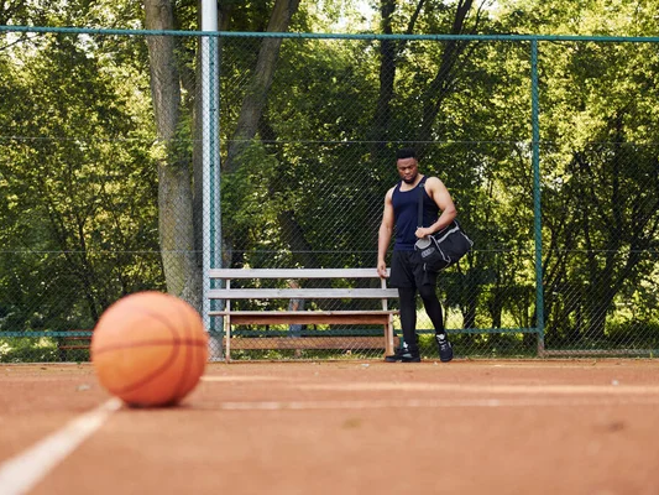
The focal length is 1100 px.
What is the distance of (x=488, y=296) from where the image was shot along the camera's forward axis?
15.7 m

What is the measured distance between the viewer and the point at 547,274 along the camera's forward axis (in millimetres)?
14002

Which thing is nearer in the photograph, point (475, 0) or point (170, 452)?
point (170, 452)

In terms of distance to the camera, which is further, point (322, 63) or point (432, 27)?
point (432, 27)

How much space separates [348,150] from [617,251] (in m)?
4.93

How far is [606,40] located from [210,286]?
5.15 meters

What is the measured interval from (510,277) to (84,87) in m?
6.50

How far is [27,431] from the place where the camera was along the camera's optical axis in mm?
4482

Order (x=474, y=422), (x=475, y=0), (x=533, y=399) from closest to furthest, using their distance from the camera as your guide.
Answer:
(x=474, y=422), (x=533, y=399), (x=475, y=0)

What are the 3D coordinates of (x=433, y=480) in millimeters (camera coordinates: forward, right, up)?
(3162, 298, -668)

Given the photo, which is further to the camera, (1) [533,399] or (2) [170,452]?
(1) [533,399]

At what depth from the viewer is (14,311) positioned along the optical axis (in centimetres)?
1669

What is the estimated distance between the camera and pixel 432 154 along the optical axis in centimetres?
1353

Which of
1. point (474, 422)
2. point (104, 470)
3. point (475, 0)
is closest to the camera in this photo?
point (104, 470)

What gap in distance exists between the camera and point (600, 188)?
52.7 ft

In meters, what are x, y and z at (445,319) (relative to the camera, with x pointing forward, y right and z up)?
(14.64, 1.54, -0.96)

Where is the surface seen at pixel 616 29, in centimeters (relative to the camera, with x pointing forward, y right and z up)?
(2395, 621, 473)

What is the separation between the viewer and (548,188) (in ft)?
50.9

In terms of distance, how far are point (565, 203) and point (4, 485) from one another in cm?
1382

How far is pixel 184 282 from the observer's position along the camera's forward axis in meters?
12.4

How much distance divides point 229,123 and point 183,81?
1385 mm

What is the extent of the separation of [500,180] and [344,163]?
268 cm

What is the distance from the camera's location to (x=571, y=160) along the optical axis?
15902 millimetres
